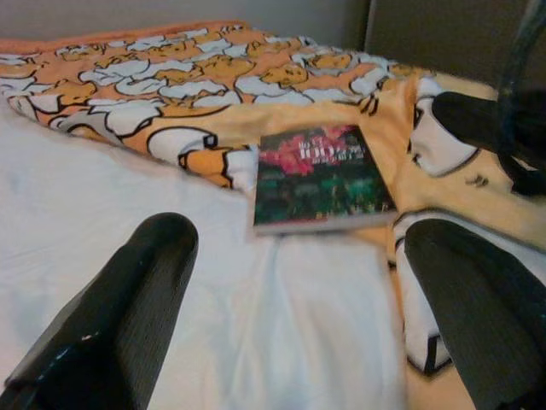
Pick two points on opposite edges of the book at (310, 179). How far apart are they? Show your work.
Real size ≈ 13.7 cm
Endpoints: (257, 183), (379, 174)
Size in the image = √((379 - 257)² + (183 - 174)²) = 122 px
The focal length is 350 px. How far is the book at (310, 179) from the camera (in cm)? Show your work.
Depth = focal length × real size / size in the image = 350 × 13.7 / 122 = 39.3 cm
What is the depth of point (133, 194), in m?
0.416
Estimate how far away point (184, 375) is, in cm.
24.2
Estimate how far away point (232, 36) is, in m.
1.021
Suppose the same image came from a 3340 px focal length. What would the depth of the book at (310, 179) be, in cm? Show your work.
Depth = focal length × real size / size in the image = 3340 × 13.7 / 122 = 375.1 cm
